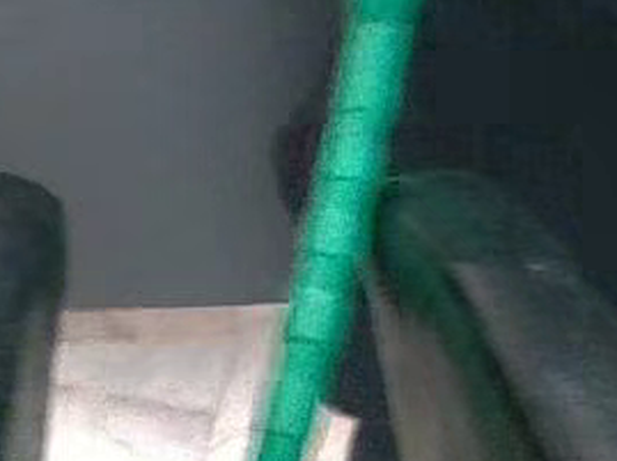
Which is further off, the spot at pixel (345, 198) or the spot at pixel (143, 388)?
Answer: spot at pixel (143, 388)
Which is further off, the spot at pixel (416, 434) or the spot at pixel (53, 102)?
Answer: spot at pixel (53, 102)
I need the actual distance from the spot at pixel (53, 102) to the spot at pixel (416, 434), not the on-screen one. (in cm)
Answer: 52.9
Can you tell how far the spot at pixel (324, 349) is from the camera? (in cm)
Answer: 9.0
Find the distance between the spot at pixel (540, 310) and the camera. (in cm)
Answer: 7.2
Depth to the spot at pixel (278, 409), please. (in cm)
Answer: 9.1
